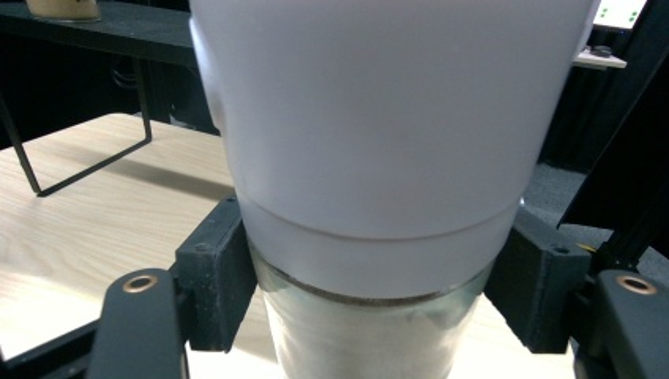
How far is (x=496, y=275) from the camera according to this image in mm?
87

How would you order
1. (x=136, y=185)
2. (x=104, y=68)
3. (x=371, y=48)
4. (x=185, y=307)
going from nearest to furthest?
(x=371, y=48) < (x=185, y=307) < (x=136, y=185) < (x=104, y=68)

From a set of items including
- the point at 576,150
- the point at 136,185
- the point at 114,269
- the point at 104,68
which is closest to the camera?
the point at 114,269

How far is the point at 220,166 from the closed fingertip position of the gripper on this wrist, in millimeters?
437

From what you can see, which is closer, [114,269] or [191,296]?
[191,296]

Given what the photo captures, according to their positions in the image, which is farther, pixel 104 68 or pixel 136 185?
pixel 104 68

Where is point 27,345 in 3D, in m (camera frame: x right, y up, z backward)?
(-0.226, -0.115, -0.252)

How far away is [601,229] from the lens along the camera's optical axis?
4.892ft

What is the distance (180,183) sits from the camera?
18.11 inches

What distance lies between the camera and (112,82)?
62.51 inches

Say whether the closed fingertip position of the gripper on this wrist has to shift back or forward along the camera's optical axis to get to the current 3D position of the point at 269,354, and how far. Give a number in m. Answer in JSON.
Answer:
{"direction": "forward", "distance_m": 0.164}

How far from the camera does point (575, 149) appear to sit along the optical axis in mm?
2011

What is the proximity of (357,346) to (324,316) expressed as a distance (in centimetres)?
1.1

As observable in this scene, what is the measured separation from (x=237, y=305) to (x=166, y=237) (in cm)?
32.8

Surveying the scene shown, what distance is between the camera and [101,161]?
0.486 meters

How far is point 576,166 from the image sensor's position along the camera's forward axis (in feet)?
6.757

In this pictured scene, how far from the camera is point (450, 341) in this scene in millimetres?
81

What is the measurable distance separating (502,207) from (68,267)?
38.6 centimetres

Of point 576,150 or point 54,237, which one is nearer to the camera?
point 54,237

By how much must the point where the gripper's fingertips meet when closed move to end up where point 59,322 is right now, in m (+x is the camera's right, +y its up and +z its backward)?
(-0.226, -0.099, -0.157)

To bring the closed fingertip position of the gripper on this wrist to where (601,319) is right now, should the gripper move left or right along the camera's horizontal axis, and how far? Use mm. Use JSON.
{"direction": "right", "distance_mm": 39}

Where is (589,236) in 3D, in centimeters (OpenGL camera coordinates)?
(108.6, -19.9, -144.7)

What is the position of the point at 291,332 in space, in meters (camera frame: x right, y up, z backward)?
(-0.010, -0.033, -0.080)

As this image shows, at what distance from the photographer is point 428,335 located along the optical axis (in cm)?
7.4

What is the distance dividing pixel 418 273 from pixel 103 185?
49.2cm

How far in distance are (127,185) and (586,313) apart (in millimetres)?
497

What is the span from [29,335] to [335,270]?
0.318 metres
